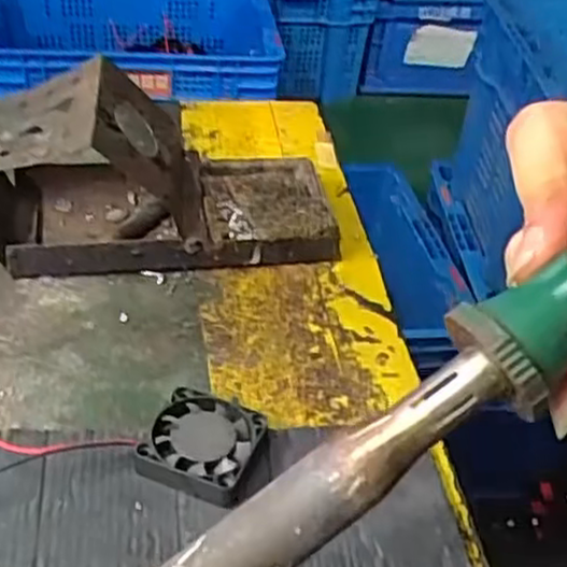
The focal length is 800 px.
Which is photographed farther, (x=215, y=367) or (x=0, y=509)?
(x=215, y=367)

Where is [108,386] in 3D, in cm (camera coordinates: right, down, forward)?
(-7.3, 4.3, 33.2)

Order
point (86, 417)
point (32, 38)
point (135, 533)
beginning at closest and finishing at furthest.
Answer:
point (135, 533) → point (86, 417) → point (32, 38)

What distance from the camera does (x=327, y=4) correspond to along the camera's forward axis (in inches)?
72.12

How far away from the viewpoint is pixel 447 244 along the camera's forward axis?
3.800 ft

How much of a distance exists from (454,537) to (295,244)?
0.16 m

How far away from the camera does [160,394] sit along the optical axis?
331mm

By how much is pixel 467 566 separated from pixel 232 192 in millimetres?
221

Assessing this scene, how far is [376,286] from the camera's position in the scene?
0.40 m

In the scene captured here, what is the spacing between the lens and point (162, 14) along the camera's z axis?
5.780ft

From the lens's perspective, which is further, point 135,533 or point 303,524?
point 135,533

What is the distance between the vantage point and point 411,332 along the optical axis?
1.01m

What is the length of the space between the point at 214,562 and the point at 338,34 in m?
1.81

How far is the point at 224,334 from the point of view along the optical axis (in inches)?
14.27

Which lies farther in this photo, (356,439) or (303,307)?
(303,307)

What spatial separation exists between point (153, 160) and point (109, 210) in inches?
2.56

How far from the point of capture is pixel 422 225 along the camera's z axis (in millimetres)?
1172

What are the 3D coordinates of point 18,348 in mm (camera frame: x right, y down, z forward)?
(-114, 28, 342)

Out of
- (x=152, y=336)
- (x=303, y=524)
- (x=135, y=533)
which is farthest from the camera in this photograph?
(x=152, y=336)

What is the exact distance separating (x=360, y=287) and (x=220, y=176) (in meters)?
0.10

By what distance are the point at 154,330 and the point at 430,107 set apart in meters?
1.85

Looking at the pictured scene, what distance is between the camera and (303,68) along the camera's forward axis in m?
1.92

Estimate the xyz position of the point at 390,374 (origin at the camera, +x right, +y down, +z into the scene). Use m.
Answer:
(0.046, 0.040, 0.350)
